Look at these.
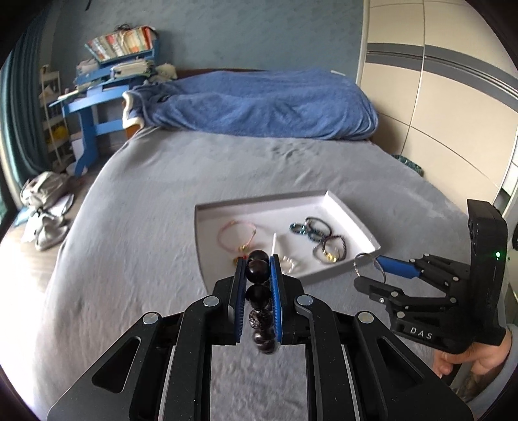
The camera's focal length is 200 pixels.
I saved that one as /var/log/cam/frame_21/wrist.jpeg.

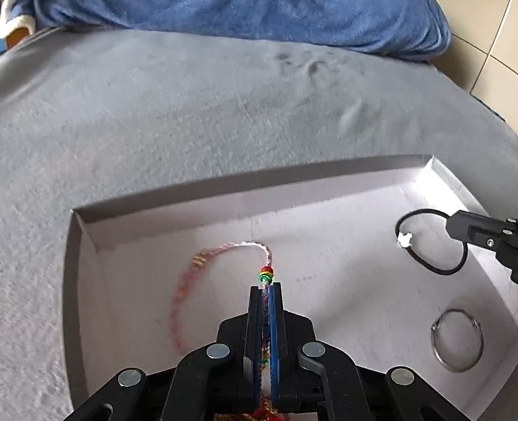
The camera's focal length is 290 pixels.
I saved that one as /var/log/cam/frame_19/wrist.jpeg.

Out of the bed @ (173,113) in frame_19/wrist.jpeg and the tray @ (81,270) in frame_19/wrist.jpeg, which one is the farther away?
the bed
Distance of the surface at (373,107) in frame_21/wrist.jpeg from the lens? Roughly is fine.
~93 cm
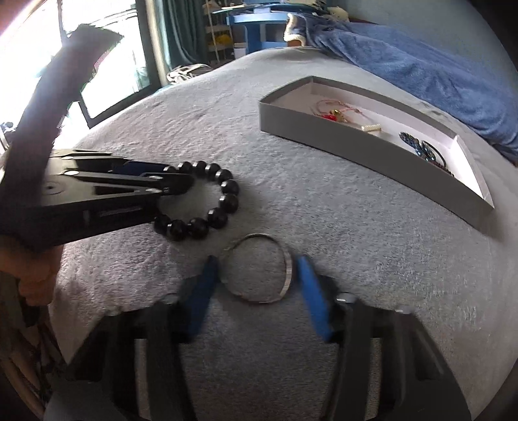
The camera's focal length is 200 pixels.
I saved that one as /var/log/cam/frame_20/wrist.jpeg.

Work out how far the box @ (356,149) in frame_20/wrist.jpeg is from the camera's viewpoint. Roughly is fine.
~16 cm
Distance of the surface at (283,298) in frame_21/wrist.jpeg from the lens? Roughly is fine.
~8 cm
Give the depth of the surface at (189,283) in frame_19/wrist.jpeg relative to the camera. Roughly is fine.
~15 cm
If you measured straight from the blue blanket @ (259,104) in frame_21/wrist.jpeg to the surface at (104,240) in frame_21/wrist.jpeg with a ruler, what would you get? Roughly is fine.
~89 cm
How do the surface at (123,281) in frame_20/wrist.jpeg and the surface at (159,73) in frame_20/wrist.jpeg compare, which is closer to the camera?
the surface at (123,281) in frame_20/wrist.jpeg
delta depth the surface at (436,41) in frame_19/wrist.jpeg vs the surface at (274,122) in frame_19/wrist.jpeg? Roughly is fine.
~37 cm
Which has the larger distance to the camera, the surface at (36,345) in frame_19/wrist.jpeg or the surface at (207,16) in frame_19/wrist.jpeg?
the surface at (207,16) in frame_19/wrist.jpeg
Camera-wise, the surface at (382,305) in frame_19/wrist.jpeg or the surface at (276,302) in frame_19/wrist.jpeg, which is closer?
the surface at (276,302) in frame_19/wrist.jpeg
